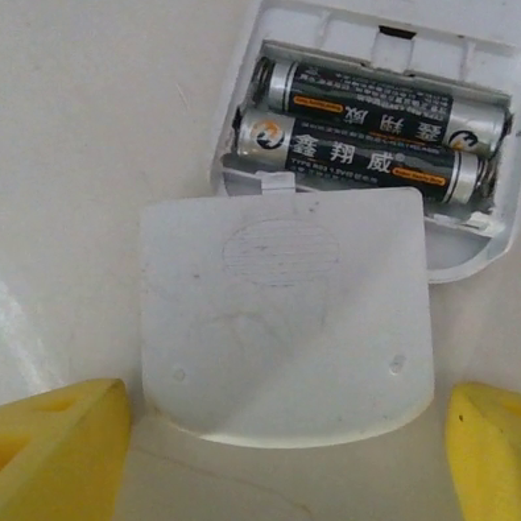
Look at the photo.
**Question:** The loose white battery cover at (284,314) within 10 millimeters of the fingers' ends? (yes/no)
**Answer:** no

